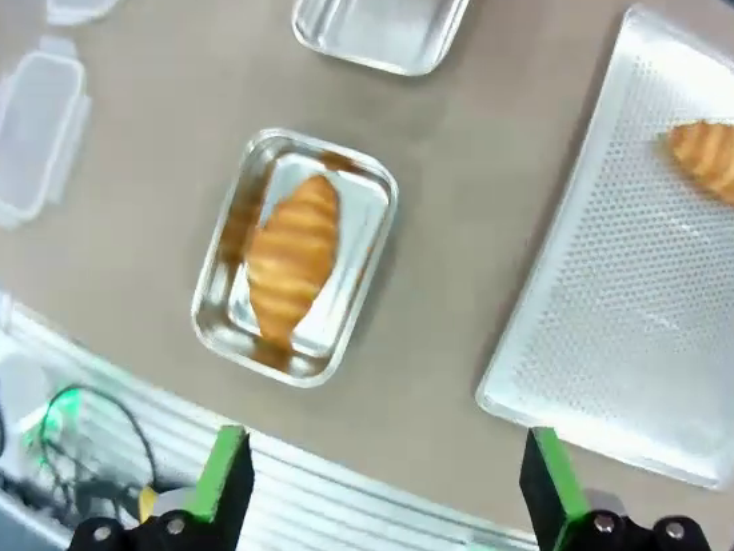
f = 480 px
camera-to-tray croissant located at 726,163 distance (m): 0.327
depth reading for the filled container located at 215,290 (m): 0.395
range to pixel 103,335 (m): 0.455
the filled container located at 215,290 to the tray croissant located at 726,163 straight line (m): 0.455
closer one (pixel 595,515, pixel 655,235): pixel 595,515
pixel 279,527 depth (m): 0.605
